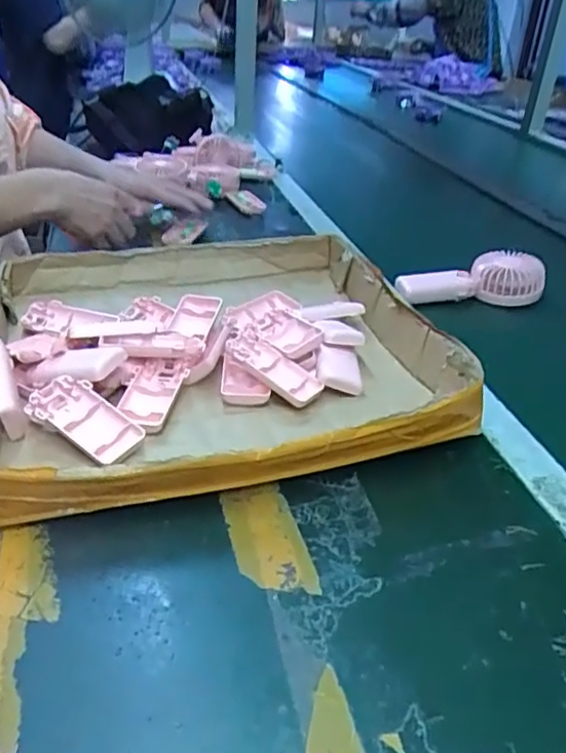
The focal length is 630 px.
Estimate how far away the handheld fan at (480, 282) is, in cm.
79.0
